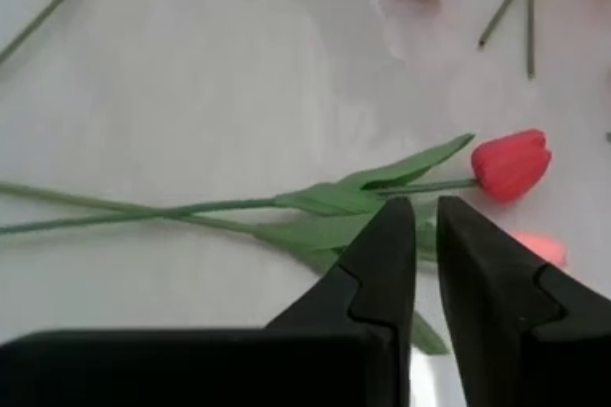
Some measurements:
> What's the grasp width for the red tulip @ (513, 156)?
Around 4.4 cm.
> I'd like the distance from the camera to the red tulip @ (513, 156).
Around 28.4 cm.
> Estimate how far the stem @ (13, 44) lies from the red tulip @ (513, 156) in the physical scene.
Around 31.5 cm.
